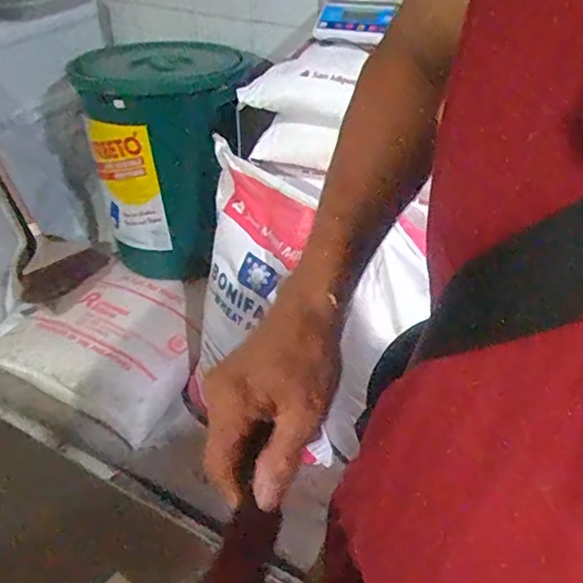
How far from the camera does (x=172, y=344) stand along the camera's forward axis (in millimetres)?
1476

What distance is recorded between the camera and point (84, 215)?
5.337ft

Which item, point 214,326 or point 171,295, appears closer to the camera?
point 214,326

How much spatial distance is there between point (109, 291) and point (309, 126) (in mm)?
739

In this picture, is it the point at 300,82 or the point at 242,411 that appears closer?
the point at 242,411

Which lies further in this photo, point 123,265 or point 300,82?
point 123,265

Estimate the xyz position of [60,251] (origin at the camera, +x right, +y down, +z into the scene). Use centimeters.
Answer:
(-64.4, -11.1, 162.4)

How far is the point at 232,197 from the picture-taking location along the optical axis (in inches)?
49.90

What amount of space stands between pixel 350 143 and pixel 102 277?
4.487 feet

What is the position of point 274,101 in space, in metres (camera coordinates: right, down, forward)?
(-0.034, -0.387, 1.184)

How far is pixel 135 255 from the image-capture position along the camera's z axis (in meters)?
1.676

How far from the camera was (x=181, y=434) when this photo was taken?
1.380 meters

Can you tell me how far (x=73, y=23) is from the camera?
1.623m

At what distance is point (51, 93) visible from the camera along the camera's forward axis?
1487mm

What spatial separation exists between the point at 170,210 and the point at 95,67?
363 mm

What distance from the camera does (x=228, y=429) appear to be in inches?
13.27

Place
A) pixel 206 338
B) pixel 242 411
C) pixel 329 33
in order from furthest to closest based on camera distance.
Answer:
pixel 206 338
pixel 329 33
pixel 242 411

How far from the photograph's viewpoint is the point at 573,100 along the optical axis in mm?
250

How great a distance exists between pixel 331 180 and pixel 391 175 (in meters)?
0.042

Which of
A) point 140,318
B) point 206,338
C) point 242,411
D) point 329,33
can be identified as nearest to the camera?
point 242,411

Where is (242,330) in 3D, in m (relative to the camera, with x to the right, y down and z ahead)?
(-0.109, 0.085, 1.279)

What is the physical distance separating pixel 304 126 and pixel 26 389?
103.9cm

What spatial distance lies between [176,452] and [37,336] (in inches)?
18.80
